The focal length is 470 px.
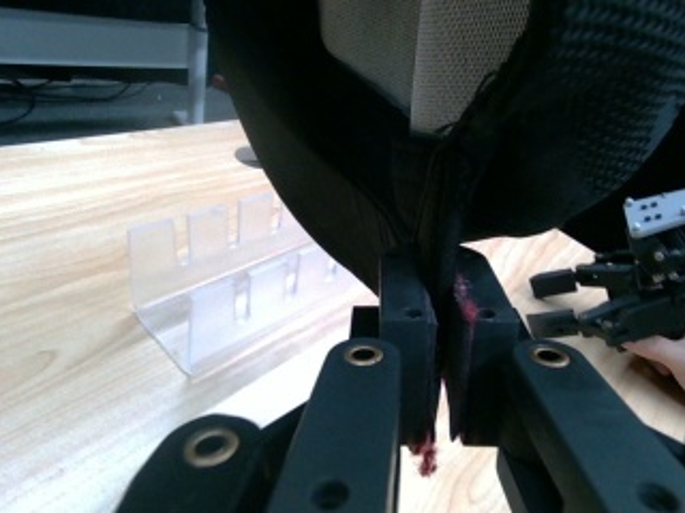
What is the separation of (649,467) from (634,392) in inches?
17.60

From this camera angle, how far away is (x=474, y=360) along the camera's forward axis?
0.08 metres

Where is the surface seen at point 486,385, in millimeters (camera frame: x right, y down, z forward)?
(25, 23, 79)

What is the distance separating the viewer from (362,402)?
61mm

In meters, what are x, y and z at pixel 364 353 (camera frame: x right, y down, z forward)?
(0.004, 0.015, 0.073)

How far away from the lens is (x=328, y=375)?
6.7 cm

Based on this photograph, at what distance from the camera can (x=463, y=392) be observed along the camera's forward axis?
8.1 centimetres

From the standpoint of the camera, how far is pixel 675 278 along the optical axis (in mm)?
357

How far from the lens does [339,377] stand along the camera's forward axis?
2.62 inches

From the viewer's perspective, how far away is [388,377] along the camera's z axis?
0.216 ft

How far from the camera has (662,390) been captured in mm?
413
